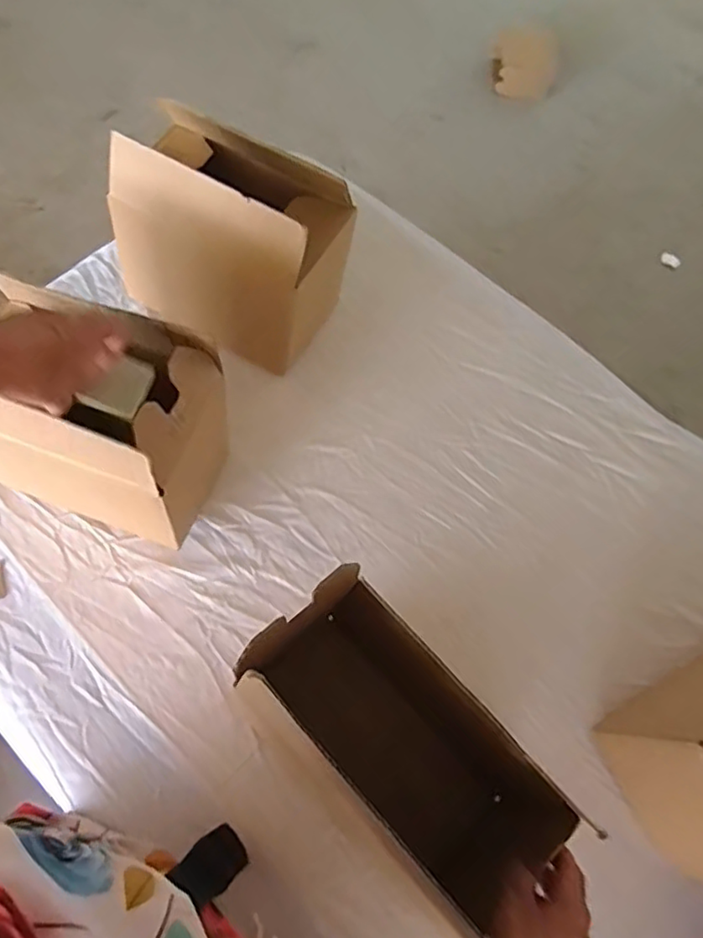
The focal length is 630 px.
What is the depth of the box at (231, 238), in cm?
70.1
